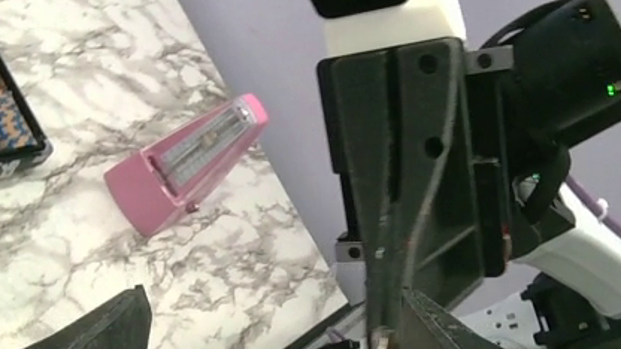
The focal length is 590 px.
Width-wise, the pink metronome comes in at 0.086 m.
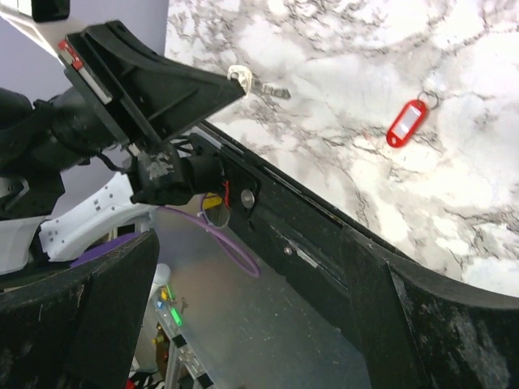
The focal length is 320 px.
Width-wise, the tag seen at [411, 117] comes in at 0.023 m.
